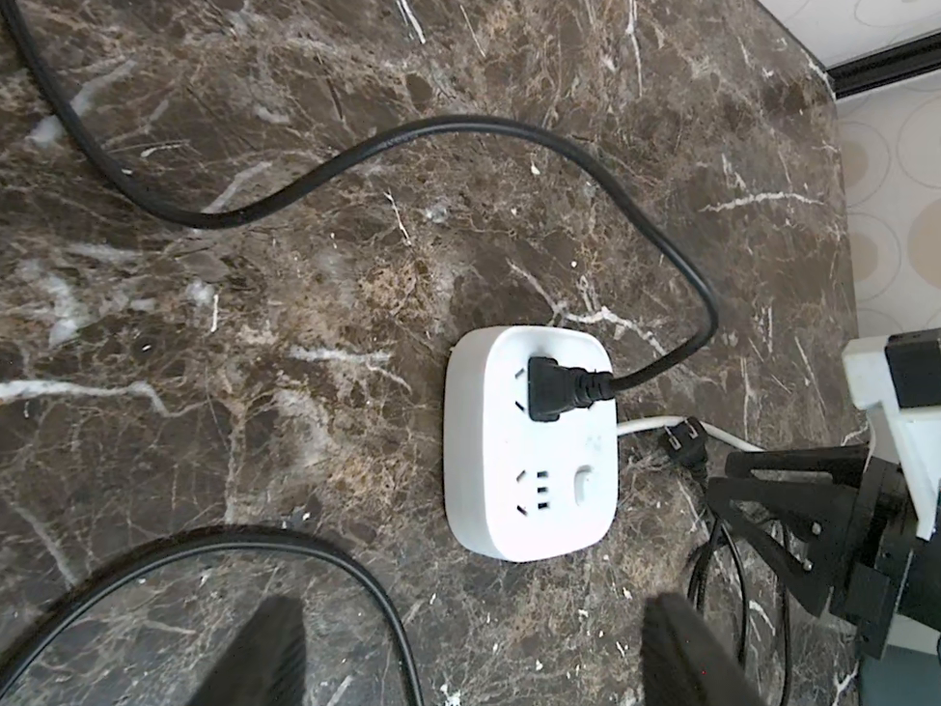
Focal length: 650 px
Gripper needs clearance from the white socket block at column 531, row 475. Right or left?
Answer:
Left.
Sideways direction to move the gripper away from the black plug at column 564, row 387?
Answer:
Left.
Would moving the gripper ahead by 9 centimetres carry its fingertips past the white socket block at column 531, row 475? Return a boolean.
Answer:
False
